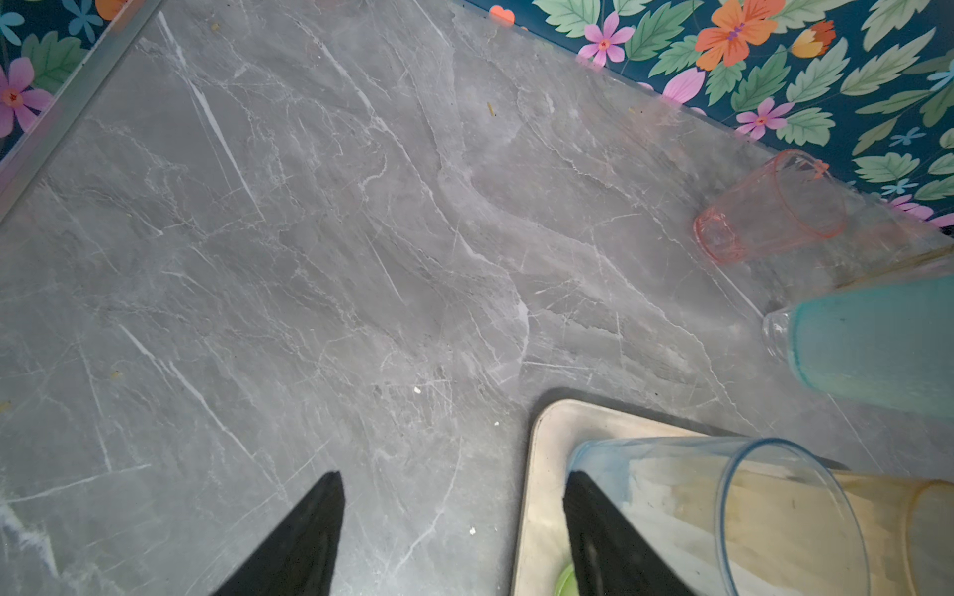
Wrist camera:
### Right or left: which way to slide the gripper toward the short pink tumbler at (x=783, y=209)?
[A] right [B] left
A

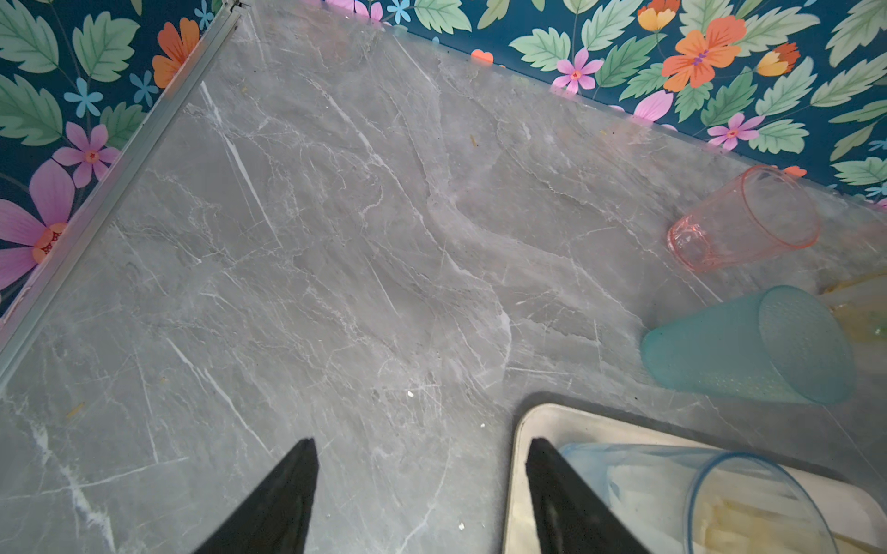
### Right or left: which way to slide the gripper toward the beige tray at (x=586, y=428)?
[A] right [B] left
A

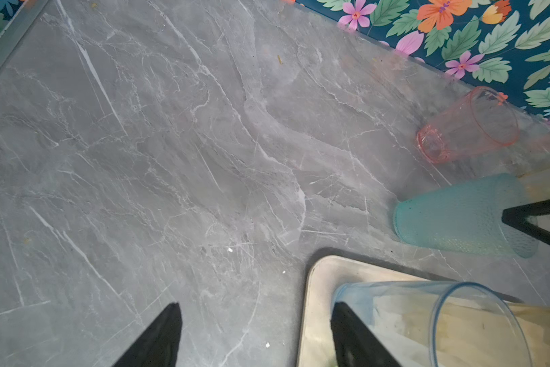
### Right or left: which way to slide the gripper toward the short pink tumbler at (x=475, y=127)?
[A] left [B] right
B

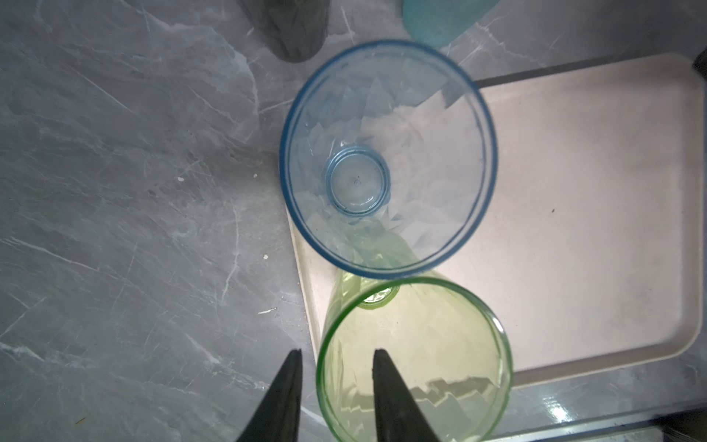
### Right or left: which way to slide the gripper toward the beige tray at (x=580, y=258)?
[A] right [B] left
A

